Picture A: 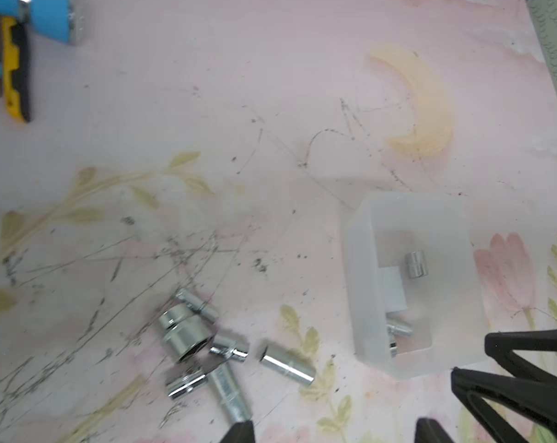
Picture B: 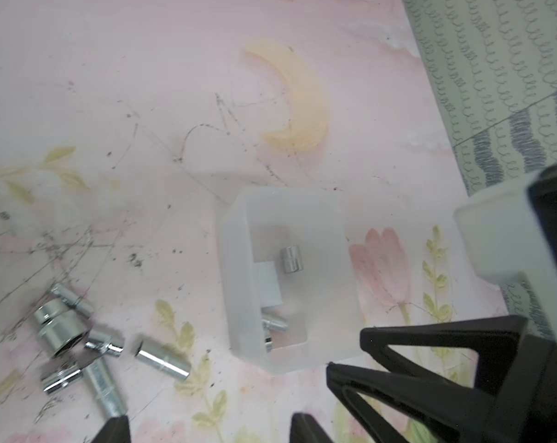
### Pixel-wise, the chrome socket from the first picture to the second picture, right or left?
left

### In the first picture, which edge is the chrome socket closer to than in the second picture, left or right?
right

